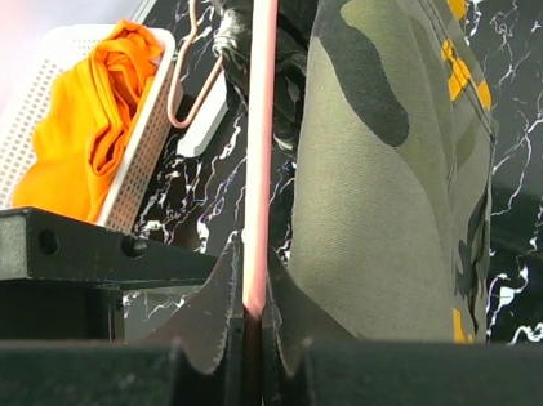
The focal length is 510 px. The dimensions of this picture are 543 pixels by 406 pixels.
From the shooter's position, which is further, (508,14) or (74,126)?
(74,126)

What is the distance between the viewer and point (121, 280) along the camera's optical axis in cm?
16.8

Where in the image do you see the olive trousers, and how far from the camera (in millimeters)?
[383, 134], 192 millimeters

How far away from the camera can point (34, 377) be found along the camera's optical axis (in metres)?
0.032

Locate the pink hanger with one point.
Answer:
(262,108)

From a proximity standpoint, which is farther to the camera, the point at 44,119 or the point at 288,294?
the point at 44,119

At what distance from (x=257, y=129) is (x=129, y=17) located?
3.119 feet

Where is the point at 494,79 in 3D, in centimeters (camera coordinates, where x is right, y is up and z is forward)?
(26.5, 14.7, 60.1)

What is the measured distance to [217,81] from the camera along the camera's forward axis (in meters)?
0.721

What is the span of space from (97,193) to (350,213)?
0.493 meters

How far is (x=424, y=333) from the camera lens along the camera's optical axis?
0.190m

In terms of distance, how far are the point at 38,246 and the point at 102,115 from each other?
1.764ft

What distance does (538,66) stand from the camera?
1.925ft

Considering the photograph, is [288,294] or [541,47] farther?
[541,47]

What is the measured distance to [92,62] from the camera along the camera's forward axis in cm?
65.7

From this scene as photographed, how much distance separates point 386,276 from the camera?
0.182 m

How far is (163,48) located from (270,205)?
25.9cm

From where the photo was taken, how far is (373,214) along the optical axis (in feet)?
0.605

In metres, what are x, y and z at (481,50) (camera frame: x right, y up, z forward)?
(0.258, 0.187, 0.619)
